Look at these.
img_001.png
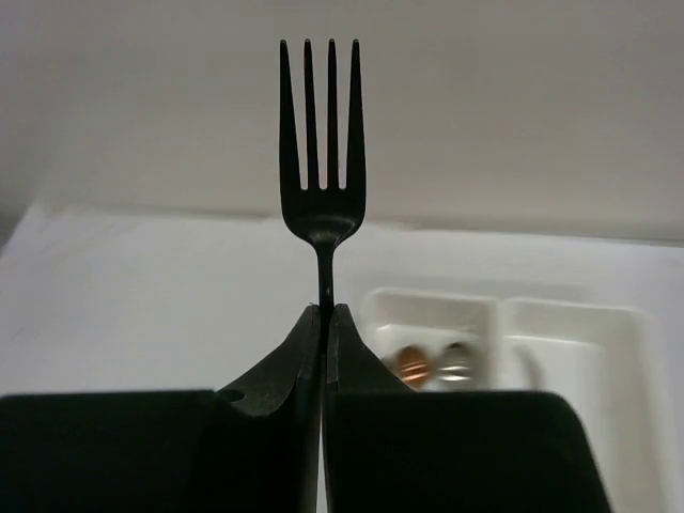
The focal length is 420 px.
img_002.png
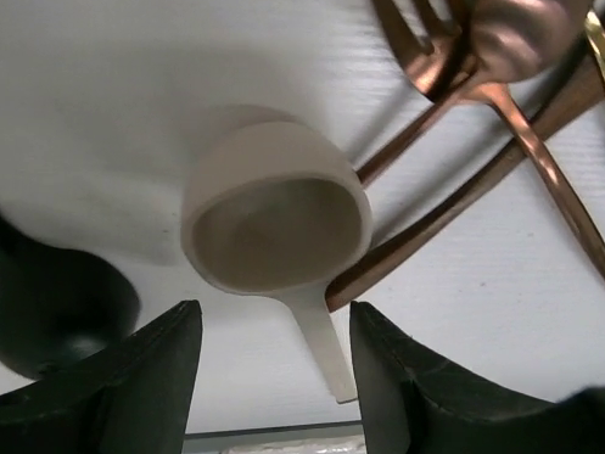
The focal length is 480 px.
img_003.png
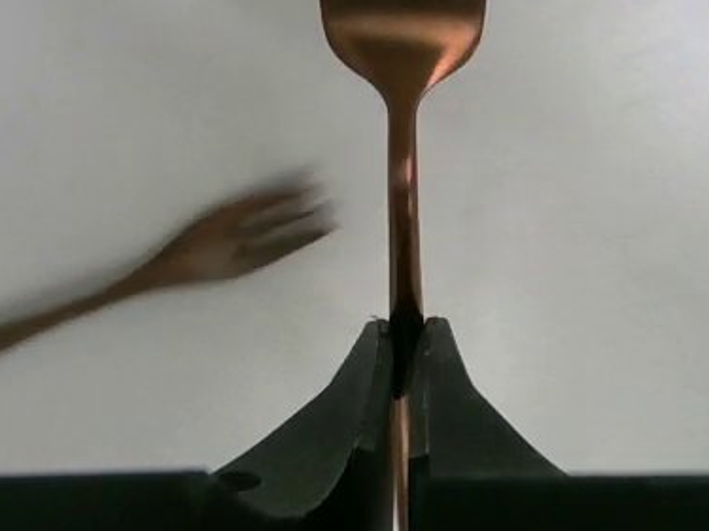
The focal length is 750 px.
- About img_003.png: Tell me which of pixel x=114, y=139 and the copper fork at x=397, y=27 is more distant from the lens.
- Pixel x=114, y=139.
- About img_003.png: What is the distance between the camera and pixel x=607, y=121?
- 9.0 inches.
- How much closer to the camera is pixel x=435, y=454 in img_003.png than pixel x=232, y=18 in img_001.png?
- 10.6 inches.
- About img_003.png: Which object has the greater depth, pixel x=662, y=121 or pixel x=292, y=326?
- Pixel x=292, y=326.
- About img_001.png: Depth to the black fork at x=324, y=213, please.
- 5.5 inches.
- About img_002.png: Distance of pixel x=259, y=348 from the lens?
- 7.9 inches.
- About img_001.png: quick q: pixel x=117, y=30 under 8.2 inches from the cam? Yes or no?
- No.
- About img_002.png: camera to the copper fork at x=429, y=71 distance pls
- 4.5 inches.
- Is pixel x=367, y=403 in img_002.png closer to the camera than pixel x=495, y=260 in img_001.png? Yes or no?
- Yes.
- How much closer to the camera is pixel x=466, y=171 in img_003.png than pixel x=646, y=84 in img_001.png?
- 4.4 inches.
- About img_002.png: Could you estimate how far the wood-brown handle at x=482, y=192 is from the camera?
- 5.7 inches.
